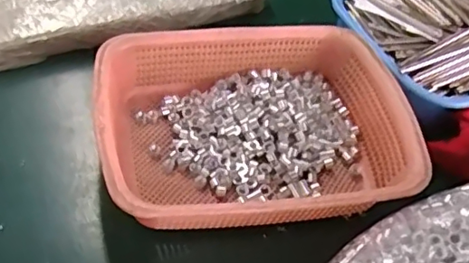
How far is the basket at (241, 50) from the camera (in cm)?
54.8
